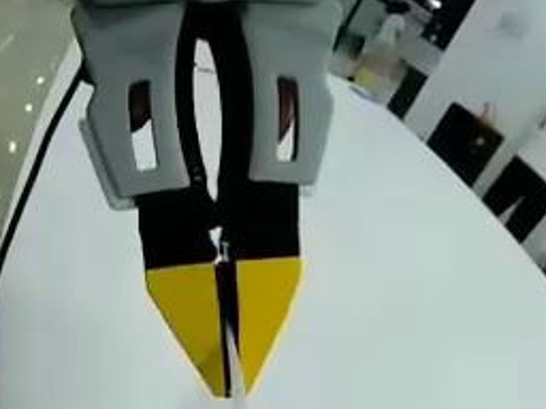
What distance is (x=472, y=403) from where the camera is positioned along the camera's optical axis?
443 mm

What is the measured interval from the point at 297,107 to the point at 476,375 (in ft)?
1.571

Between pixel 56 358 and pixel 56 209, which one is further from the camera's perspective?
pixel 56 209

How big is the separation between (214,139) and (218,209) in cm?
56.4

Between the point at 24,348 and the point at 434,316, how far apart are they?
478 mm

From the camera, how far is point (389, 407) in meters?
0.386

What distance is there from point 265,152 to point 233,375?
7.7 centimetres

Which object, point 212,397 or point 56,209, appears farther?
point 56,209

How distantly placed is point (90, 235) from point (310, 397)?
0.826 feet

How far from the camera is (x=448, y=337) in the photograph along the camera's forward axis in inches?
20.79

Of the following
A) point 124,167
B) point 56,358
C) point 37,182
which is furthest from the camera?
point 37,182

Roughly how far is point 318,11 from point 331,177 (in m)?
0.626

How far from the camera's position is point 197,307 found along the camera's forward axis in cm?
14.8

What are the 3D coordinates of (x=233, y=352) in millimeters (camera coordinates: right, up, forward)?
(-13, -49, 145)

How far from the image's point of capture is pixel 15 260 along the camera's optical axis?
341 millimetres

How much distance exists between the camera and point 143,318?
1.159 ft

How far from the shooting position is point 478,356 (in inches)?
20.63

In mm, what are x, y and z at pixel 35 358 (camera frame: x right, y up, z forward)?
(-170, -105, 277)

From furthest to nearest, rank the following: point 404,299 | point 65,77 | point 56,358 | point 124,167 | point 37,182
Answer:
point 65,77
point 404,299
point 37,182
point 56,358
point 124,167

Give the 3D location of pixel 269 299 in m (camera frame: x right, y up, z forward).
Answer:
(-0.001, -0.032, 0.151)

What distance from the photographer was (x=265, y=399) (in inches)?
13.32

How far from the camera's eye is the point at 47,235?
15.03 inches
